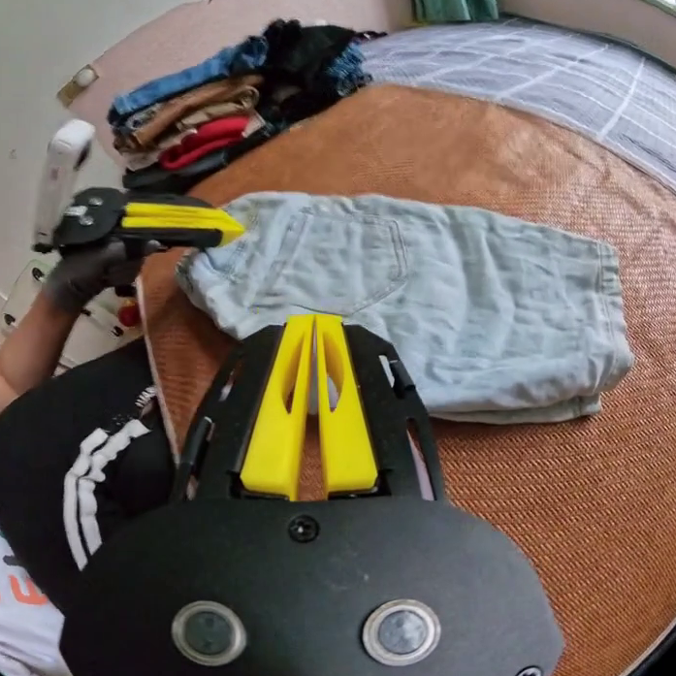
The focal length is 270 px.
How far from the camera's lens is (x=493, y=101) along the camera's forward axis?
39.9 centimetres

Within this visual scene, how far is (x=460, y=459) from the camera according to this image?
7.42 inches

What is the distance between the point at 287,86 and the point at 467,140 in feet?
1.446

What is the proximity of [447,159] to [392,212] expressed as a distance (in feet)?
0.548

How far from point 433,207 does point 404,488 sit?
0.312 m

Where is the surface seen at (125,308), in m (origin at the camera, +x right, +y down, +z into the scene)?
(-1.376, -0.172, 1.433)

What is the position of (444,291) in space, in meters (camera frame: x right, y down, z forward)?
(0.100, -0.042, 0.241)

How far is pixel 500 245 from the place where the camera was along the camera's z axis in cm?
24.4

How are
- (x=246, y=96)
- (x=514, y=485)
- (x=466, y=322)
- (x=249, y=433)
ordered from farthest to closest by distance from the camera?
(x=246, y=96) → (x=466, y=322) → (x=514, y=485) → (x=249, y=433)

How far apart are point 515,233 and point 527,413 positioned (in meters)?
0.185

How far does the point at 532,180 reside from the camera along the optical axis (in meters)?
0.278

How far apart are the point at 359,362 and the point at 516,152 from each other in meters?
0.453

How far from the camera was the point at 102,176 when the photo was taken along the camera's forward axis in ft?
3.122

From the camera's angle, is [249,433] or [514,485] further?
[514,485]

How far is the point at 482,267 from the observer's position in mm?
242

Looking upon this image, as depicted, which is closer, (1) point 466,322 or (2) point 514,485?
(2) point 514,485

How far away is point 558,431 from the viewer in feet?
0.554

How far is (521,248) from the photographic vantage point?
23.5 centimetres

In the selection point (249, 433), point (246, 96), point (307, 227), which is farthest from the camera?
point (246, 96)

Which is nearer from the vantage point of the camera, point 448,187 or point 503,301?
point 503,301

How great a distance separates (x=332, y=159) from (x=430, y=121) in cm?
21.6

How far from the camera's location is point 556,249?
0.718 feet

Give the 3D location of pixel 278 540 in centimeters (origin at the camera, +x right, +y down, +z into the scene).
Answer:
(-1.1, 4.0, 4.4)
